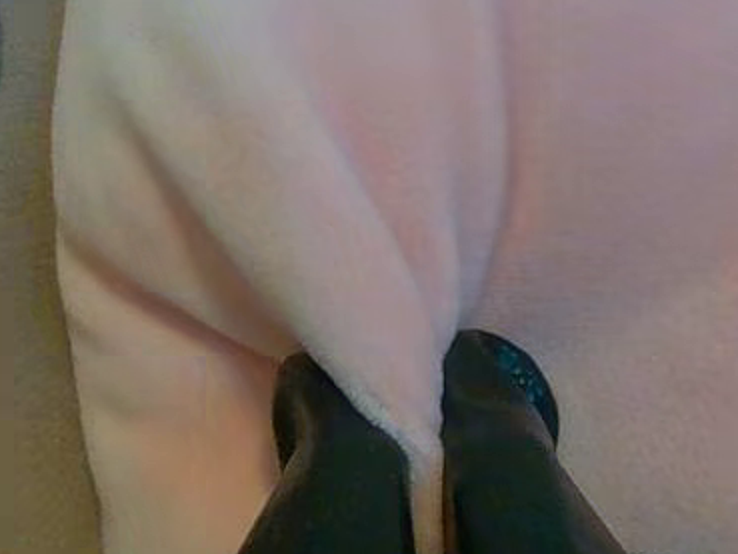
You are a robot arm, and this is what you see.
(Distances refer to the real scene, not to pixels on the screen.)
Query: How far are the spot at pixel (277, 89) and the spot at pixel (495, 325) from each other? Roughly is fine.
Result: 0.04 m
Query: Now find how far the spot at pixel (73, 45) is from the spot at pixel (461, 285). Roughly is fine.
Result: 0.06 m
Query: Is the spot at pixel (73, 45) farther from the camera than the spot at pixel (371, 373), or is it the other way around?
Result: the spot at pixel (73, 45)
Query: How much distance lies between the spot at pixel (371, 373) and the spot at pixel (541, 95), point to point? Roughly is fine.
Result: 0.04 m
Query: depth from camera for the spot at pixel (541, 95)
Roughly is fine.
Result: 0.10 m
